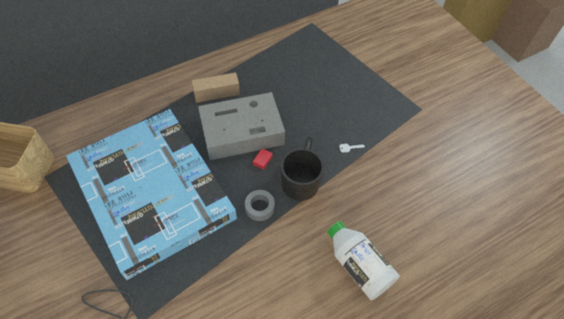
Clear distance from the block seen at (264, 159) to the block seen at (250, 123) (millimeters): 5
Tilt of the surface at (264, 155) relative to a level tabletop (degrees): 0
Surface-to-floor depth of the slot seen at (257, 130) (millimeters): 8
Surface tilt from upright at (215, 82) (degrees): 90
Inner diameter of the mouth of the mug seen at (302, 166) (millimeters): 66
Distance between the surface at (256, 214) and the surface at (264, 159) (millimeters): 115
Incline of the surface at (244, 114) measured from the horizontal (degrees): 0
